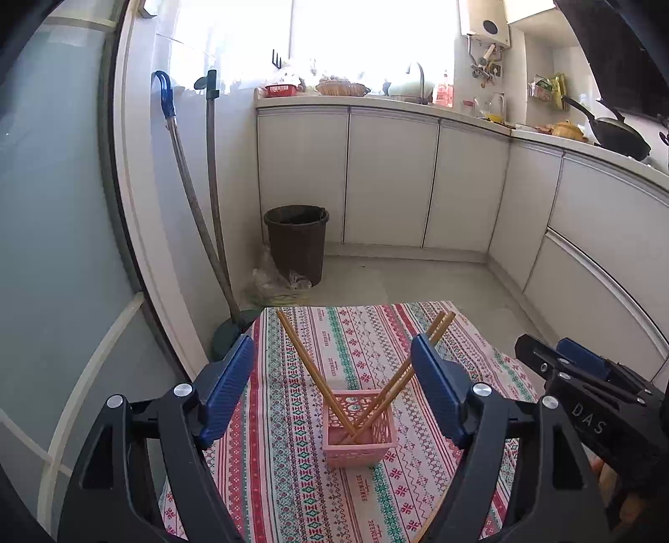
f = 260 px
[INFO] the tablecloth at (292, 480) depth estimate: 25.0 centimeters
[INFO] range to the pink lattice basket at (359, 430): 25.8 centimeters
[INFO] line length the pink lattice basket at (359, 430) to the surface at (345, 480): 8.8 centimeters
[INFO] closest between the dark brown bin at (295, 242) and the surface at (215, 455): the surface at (215, 455)
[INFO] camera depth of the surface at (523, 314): 92.9 centimeters
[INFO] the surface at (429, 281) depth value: 115.5 centimeters
